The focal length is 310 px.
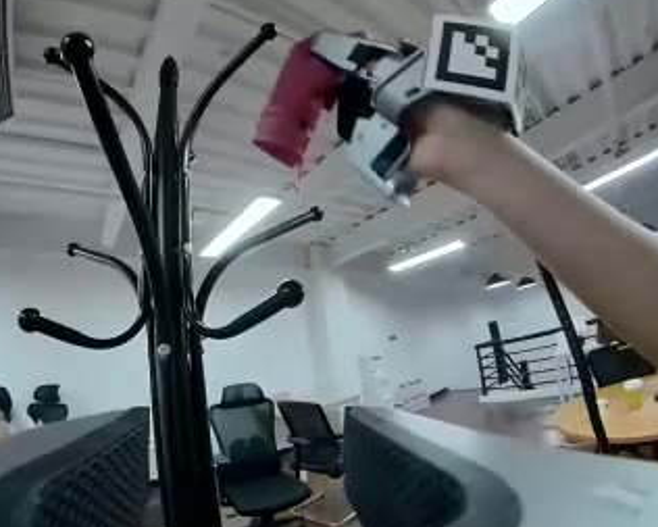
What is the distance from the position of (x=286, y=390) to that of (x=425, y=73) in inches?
158.52

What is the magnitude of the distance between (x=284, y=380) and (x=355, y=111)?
3.921 m

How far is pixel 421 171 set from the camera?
26.4cm

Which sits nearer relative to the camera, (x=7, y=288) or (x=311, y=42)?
(x=311, y=42)

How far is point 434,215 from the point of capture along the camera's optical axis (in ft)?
12.285

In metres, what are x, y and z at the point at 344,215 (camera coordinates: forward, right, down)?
(4.076, 0.209, -0.615)

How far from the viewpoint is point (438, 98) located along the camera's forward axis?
0.233m

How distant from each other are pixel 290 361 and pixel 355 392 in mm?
1253

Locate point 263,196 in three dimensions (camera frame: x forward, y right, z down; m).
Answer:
(2.064, -0.432, -0.456)

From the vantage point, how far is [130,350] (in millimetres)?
2645

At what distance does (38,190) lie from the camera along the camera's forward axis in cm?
184.9

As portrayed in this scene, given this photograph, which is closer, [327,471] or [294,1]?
[294,1]

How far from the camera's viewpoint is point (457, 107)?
23.0 cm

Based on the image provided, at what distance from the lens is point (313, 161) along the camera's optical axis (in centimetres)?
276.7

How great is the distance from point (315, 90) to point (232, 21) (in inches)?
60.89

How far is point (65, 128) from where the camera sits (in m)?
1.533

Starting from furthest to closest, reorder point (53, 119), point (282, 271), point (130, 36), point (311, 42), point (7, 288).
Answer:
1. point (282, 271)
2. point (7, 288)
3. point (53, 119)
4. point (130, 36)
5. point (311, 42)
